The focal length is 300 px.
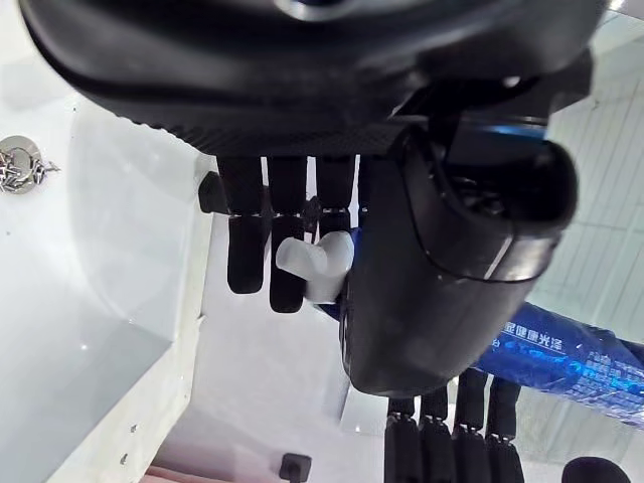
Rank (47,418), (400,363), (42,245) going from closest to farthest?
(400,363), (47,418), (42,245)

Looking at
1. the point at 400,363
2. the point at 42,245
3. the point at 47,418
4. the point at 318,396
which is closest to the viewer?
the point at 400,363

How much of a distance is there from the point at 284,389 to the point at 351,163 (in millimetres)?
570

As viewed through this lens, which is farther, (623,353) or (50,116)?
(50,116)

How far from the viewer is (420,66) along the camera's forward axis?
0.04m

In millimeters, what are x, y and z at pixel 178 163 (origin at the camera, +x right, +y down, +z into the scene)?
(-204, -118, 395)

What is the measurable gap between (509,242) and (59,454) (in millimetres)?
384

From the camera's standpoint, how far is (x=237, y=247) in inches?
5.70

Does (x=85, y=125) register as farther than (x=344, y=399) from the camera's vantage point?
No

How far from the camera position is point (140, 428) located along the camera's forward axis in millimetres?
385

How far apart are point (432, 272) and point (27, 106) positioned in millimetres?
434

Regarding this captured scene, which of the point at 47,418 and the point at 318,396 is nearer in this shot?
the point at 47,418

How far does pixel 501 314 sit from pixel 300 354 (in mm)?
562

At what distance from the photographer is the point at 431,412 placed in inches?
7.36

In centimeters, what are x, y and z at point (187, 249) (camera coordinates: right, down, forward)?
(-21.4, -0.9, 44.0)

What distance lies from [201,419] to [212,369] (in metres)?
0.11

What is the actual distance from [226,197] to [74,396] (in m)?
0.33

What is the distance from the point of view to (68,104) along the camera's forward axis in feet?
1.08

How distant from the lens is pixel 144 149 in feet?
1.24

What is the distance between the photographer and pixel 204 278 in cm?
53.5

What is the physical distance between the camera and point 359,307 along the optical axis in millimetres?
70

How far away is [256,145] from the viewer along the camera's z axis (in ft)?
0.24

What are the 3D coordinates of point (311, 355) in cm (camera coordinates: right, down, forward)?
(-4.8, 19.1, 58.2)
